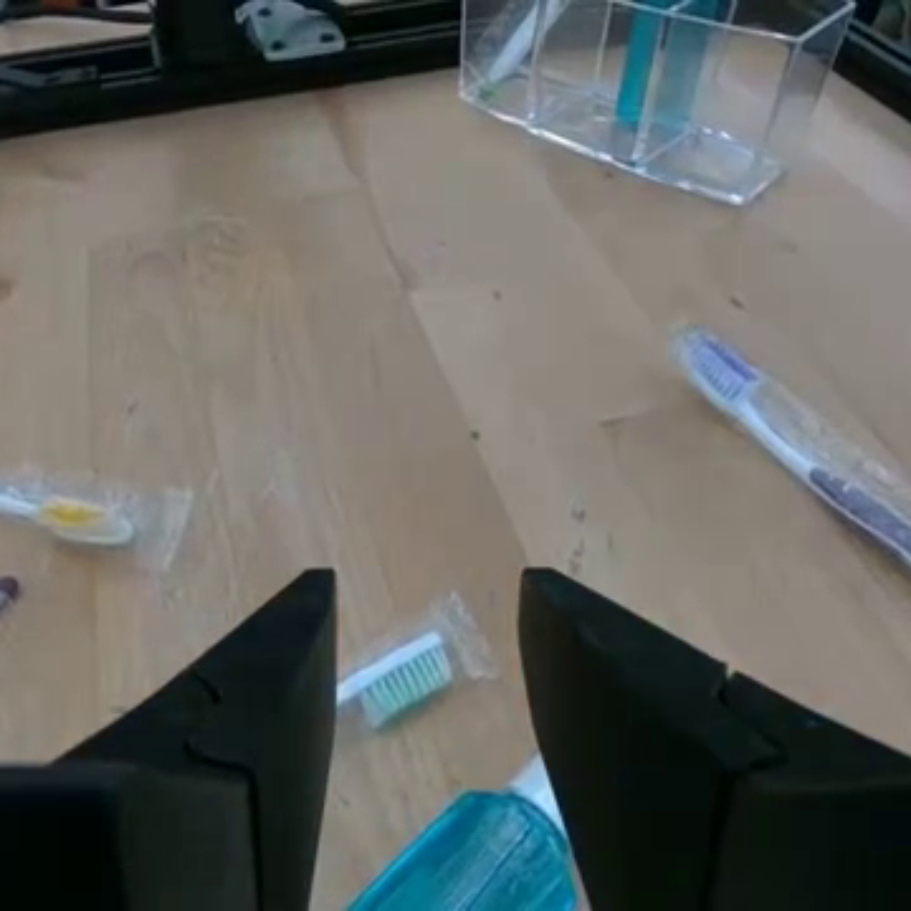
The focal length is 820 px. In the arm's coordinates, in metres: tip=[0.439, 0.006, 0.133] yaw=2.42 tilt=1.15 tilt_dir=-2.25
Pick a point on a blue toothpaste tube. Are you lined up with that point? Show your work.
Blue toothpaste tube: pixel (459, 849)
Spot straight below the gripper: (439, 885)
Gap right in the picture ≈ 0.005 m
Gap up in the picture ≈ 0.007 m
Picture right, in the arm's axes = (cos(yaw), sin(yaw)) = (cos(2.42), sin(2.42)) = (-0.751, 0.661)
Picture up, in the arm's axes = (-sin(yaw), cos(yaw)) = (-0.661, -0.751)
Move = gap right * picture right + gap up * picture up = 0.005 * (-0.751, 0.661) + 0.007 * (-0.661, -0.751) = (-0.008, -0.002) m
New position = tip + move = (0.439, 0.006) + (-0.008, -0.002) = (0.431, 0.004) m
Distance to move = sqrt((-0.008)^2 + (-0.002)^2) = 0.008 m
Lined up (within 0.02 m)? 0.008 < 0.02, so yes
